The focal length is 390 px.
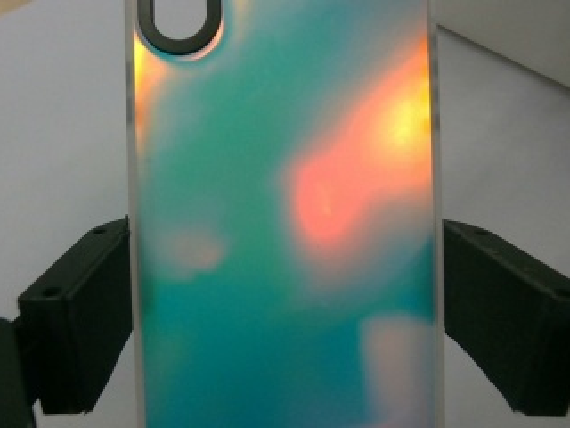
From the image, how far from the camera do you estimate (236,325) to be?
7.8 cm

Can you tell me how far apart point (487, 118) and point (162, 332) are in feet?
0.81

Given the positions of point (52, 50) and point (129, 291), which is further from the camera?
point (52, 50)

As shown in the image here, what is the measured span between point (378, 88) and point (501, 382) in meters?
0.06

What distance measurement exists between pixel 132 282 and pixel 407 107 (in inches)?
2.68

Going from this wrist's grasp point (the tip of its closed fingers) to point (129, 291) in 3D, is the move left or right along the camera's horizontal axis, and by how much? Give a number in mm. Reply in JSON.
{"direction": "left", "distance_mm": 33}

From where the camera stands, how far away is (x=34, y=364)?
6.0 cm

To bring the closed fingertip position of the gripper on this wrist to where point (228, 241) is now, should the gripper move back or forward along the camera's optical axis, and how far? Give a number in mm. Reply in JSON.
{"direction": "back", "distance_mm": 36}

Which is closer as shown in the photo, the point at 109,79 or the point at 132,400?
the point at 132,400

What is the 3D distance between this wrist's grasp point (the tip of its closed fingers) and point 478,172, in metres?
0.16

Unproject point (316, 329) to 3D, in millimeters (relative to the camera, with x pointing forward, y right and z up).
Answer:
(80, 6, -24)

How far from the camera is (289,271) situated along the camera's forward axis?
79 mm

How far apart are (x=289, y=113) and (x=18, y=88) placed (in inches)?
10.16

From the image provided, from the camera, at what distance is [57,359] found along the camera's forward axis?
61 millimetres

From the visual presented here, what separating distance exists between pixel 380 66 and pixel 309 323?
0.06 m

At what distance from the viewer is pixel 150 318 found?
76mm

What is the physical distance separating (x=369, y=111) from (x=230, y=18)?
0.03m

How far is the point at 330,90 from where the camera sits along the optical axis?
3.17 inches

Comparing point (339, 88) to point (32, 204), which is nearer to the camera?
point (339, 88)

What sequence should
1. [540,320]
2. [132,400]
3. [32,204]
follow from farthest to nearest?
[32,204] > [132,400] > [540,320]

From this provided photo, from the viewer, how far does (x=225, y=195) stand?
78 millimetres

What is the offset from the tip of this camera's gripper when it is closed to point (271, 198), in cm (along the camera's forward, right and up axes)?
(-3.5, -0.3, 1.1)

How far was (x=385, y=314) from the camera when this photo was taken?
8.3 centimetres

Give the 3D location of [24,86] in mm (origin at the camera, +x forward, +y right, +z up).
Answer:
(251, -180, 88)

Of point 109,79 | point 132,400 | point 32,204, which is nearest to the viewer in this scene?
point 132,400

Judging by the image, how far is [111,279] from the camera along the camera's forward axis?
7.3 cm

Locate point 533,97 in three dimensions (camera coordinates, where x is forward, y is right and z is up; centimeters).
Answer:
(26.2, 16.0, 7.5)
